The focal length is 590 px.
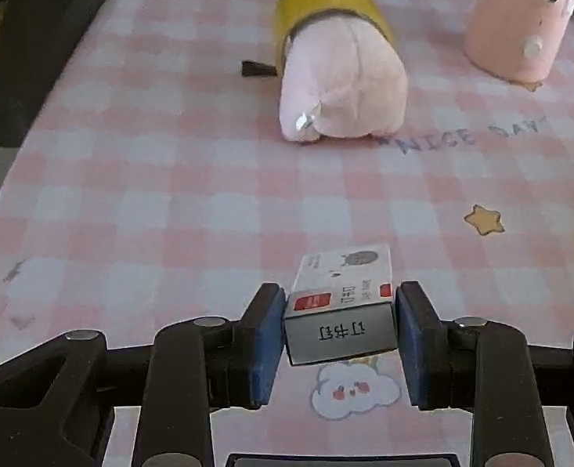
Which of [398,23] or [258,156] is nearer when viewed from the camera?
[258,156]

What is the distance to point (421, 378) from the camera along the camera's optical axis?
0.10 meters

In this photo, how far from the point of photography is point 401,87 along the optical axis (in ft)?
1.18

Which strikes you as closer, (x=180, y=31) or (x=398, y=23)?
(x=180, y=31)

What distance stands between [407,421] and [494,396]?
0.19 m

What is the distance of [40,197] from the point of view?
1.071 feet

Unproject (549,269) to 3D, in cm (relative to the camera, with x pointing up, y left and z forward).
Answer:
(-2.5, -15.7, 32.9)

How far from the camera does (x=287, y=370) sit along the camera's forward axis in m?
0.27

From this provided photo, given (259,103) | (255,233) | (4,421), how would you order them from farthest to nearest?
(259,103), (255,233), (4,421)

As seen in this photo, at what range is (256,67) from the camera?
1.433ft

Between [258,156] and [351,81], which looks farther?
[258,156]

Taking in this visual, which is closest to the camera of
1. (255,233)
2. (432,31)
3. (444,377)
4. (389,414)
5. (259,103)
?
(444,377)

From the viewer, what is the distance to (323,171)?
36.9cm

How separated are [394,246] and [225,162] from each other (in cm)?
11.7

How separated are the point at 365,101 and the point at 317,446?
7.99 inches

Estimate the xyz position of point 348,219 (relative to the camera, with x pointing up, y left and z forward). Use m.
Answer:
(0.008, -0.036, 0.341)

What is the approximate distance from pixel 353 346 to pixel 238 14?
0.43m

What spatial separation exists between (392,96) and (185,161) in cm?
13.6

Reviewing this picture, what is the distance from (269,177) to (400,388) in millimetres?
155

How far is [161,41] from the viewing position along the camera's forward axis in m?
0.46

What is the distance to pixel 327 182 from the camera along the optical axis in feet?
1.19

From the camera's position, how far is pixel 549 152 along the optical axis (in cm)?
41.0

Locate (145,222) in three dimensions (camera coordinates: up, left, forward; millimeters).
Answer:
(5, 80, 323)
